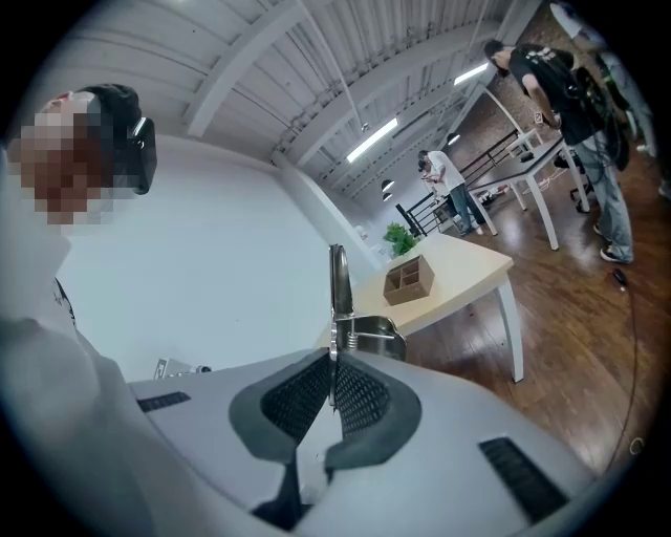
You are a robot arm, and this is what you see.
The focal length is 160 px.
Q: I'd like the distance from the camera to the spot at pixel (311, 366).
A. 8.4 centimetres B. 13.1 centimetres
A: A
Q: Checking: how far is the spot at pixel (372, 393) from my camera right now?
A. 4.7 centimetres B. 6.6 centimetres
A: B
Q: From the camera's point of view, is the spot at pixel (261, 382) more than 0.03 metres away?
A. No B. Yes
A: B
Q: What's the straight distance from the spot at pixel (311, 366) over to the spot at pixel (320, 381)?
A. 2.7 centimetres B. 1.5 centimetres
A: B
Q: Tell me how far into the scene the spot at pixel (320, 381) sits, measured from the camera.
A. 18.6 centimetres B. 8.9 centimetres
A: B
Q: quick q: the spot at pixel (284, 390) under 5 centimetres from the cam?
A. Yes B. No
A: B
